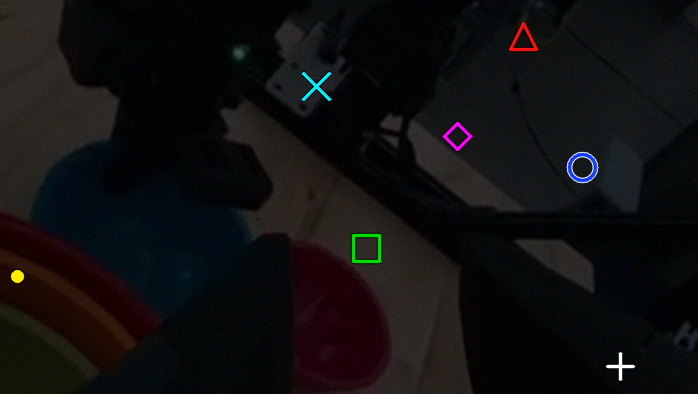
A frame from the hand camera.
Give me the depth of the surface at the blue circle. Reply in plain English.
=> It's roughly 322 cm from the lens.
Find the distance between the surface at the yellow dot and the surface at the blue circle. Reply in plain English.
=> ~309 cm
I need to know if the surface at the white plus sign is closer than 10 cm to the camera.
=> yes
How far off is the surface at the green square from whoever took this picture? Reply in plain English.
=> Approximately 68 cm.
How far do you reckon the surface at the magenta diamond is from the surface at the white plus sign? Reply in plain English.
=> My estimate is 279 cm.
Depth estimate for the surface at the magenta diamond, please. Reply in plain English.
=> Around 283 cm.
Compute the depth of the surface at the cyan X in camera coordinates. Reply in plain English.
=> Close to 76 cm.
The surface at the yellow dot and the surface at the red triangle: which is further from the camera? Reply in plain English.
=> That would be the surface at the red triangle.
